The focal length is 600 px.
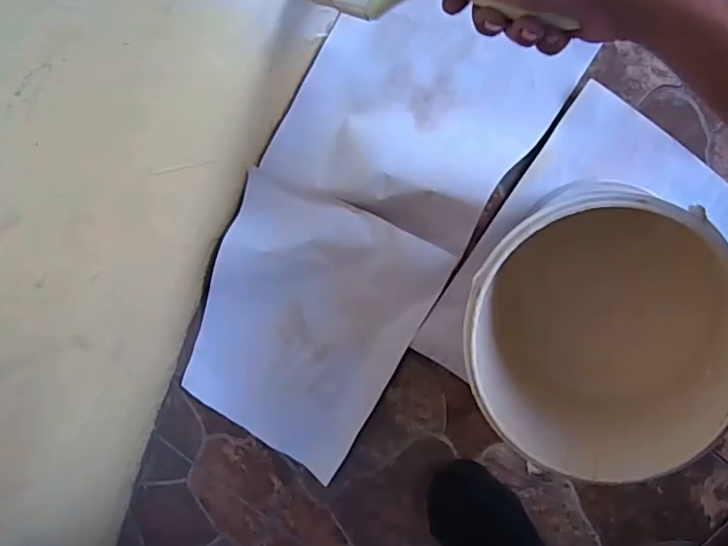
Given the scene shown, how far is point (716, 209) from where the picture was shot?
1.436ft

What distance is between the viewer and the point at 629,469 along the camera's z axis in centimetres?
34.1

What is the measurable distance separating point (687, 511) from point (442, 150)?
16.64 inches

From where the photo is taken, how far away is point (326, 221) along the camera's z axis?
554 millimetres

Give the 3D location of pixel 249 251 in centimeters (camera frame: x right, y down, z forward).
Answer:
(-11.3, -2.3, 58.9)

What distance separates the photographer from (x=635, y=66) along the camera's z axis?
451 mm

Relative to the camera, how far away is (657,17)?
10.06 inches

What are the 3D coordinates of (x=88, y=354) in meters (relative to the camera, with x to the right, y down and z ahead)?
(-0.248, 0.065, 0.493)

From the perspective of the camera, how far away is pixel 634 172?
0.46 m

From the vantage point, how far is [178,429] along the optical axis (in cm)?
70.2

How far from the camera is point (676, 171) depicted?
448mm

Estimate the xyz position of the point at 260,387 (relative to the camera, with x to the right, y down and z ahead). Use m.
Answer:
(-0.113, 0.122, 0.633)

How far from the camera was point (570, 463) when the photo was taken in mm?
352
